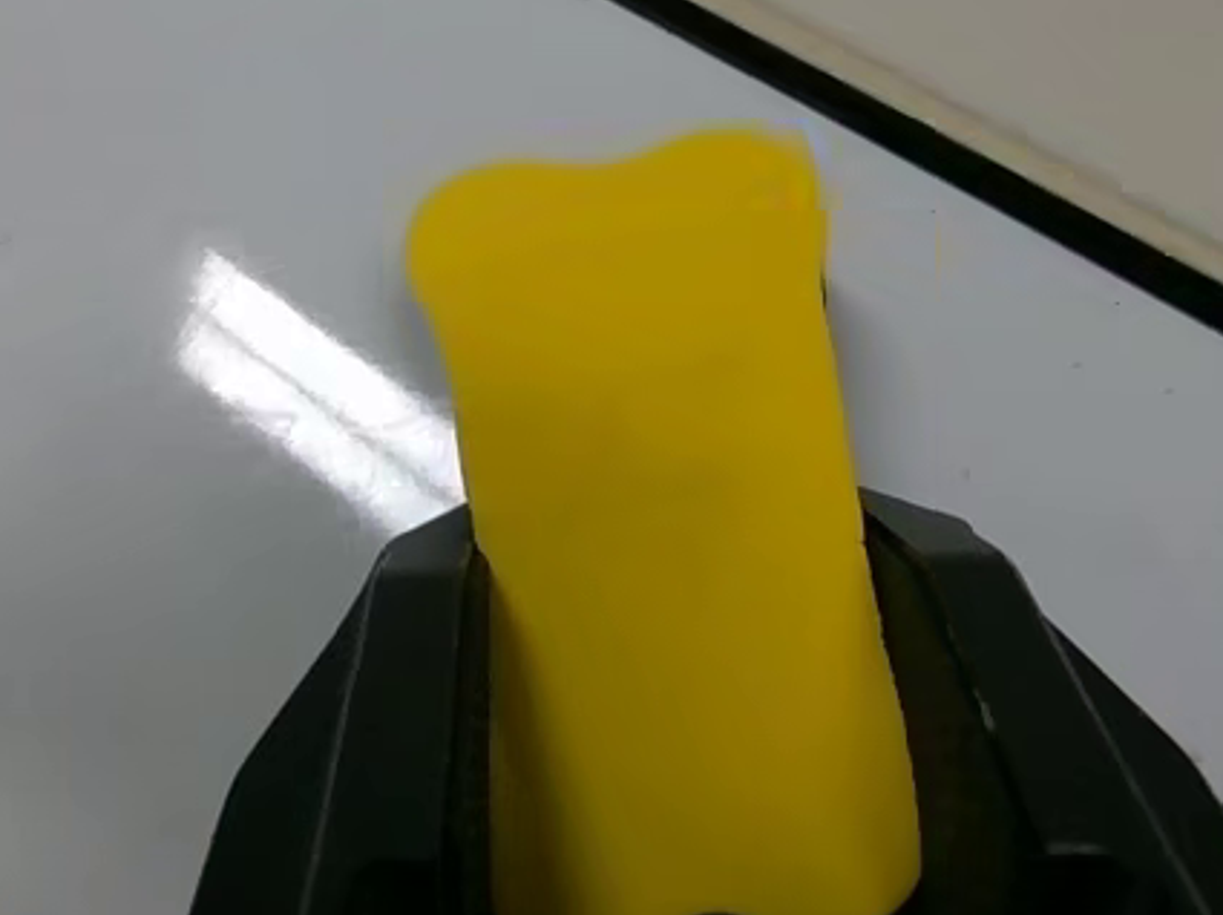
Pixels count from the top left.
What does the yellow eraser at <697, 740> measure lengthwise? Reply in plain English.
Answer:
I'd guess 6.1 centimeters.
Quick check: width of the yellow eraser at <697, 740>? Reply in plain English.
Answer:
It measures about 2.8 centimeters.
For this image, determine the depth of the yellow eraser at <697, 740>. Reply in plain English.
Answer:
The depth is 8.3 centimeters.
